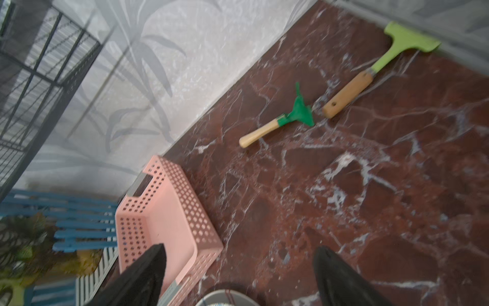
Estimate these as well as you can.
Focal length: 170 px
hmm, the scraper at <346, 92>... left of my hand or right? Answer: Right
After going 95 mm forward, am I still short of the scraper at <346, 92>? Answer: Yes
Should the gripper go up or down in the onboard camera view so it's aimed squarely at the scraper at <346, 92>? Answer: Up
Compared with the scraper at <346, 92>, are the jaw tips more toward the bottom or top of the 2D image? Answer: Bottom
